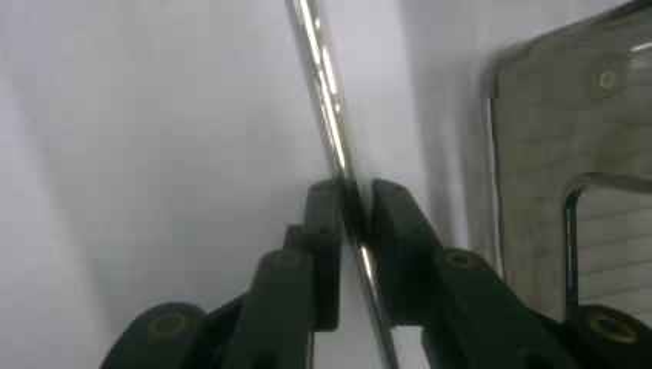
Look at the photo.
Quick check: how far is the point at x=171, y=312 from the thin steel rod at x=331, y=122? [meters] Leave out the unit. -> 0.069
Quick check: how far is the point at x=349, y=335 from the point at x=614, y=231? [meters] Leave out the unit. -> 0.100
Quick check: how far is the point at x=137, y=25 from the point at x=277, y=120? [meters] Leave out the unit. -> 0.047
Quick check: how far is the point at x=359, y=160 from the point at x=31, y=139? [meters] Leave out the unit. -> 0.097
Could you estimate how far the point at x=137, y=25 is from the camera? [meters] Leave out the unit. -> 0.093
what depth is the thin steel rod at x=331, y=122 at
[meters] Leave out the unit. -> 0.103
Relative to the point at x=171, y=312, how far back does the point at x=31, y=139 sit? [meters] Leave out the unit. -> 0.042
